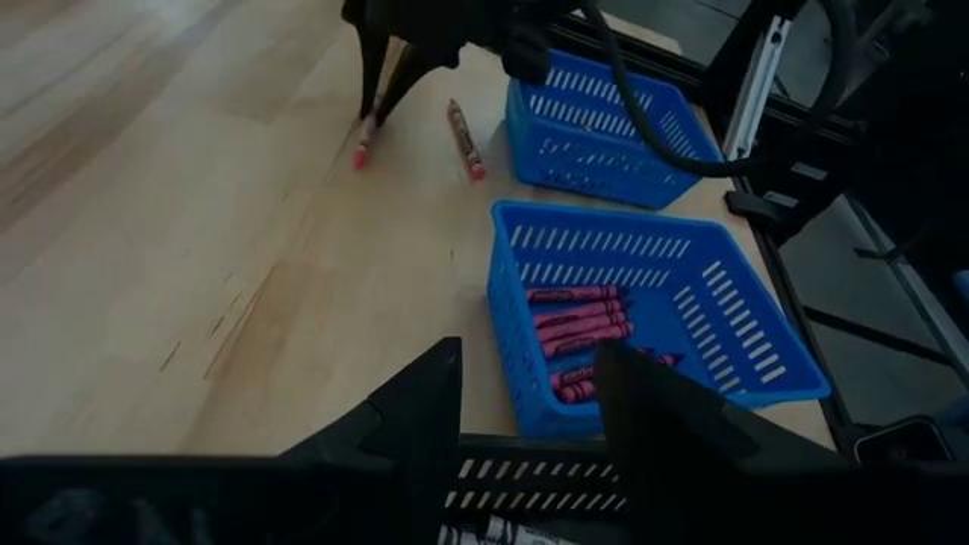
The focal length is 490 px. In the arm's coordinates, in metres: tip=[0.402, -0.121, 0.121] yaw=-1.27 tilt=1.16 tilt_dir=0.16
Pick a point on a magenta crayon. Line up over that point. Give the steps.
Magenta crayon: pixel (567, 345)
Where the gripper would land: (415, 534)
Gap right in the picture ≈ 0.068 m
Gap up in the picture ≈ 0.098 m
Picture right, in the arm's axes = (cos(yaw), sin(yaw)) = (cos(-1.27), sin(-1.27)) = (0.296, -0.955)
Picture up, in the arm's axes = (-sin(yaw), cos(yaw)) = (0.955, 0.296)
Move = gap right × picture right + gap up × picture up = 0.068 × (0.296, -0.955) + 0.098 × (0.955, 0.296) = (0.114, -0.036) m
New position = tip + move = (0.402, -0.121) + (0.114, -0.036) = (0.516, -0.157) m
Length of the move = √(0.114² + (-0.036)²) = 0.120 m
Lined up already (within 0.02 m)? 0.120 ≥ 0.02, so no
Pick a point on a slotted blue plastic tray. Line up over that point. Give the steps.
Slotted blue plastic tray: pixel (704, 312)
Where the gripper would land: (415, 534)
Gap right in the picture ≈ 0.157 m
Gap up in the picture ≈ 0.134 m
Picture right, in the arm's axes = (cos(yaw), sin(yaw)) = (cos(-1.27), sin(-1.27)) = (0.296, -0.955)
Picture up, in the arm's axes = (-sin(yaw), cos(yaw)) = (0.955, 0.296)
Move = gap right × picture right + gap up × picture up = 0.157 × (0.296, -0.955) + 0.134 × (0.955, 0.296) = (0.174, -0.110) m
New position = tip + move = (0.402, -0.121) + (0.174, -0.110) = (0.576, -0.231) m
Length of the move = √(0.174² + (-0.110)²) = 0.206 m
Lined up already (within 0.02 m)? 0.206 ≥ 0.02, so no
